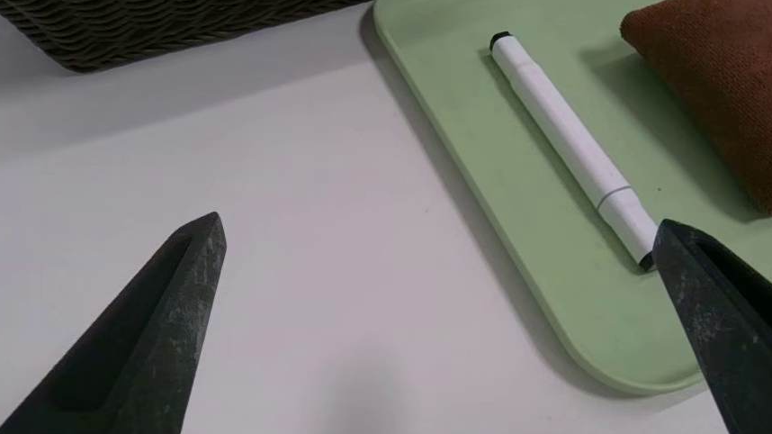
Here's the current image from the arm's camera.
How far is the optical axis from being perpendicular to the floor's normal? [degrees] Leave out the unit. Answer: 55
